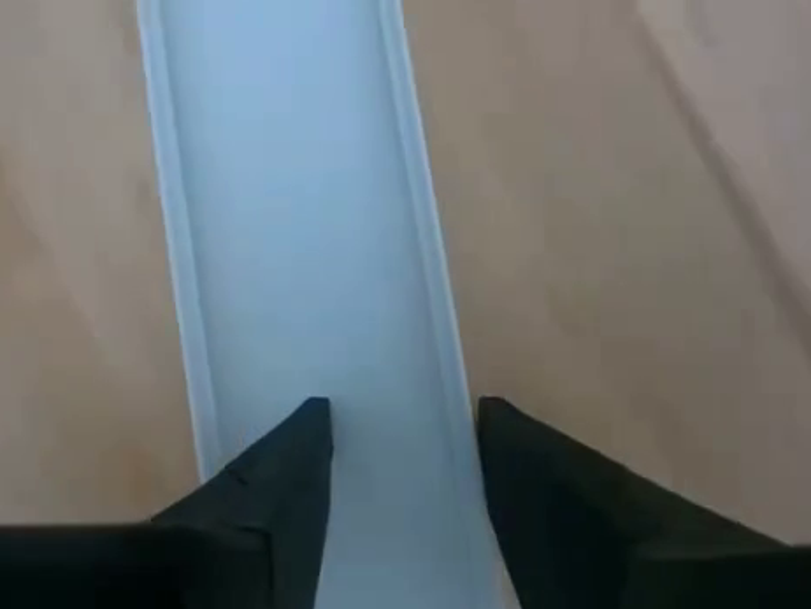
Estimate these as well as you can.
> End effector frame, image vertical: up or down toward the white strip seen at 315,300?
up
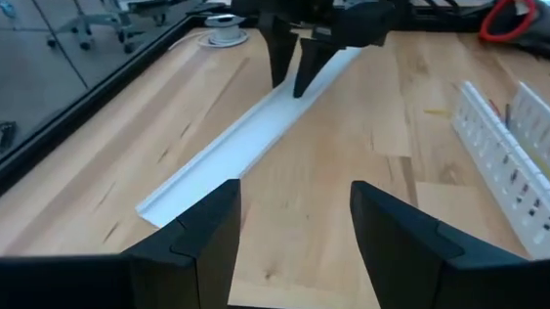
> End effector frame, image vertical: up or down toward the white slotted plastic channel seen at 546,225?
down
